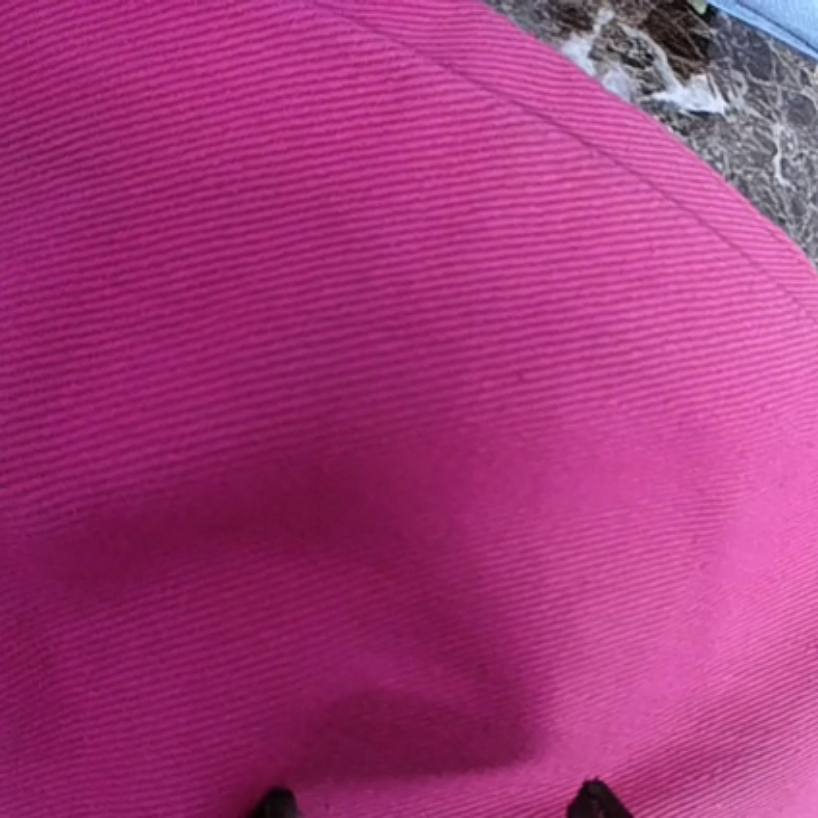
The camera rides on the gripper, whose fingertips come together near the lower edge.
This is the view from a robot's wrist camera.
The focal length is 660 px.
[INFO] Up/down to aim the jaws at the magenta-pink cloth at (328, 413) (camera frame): Up.
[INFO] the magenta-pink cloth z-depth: 8cm.
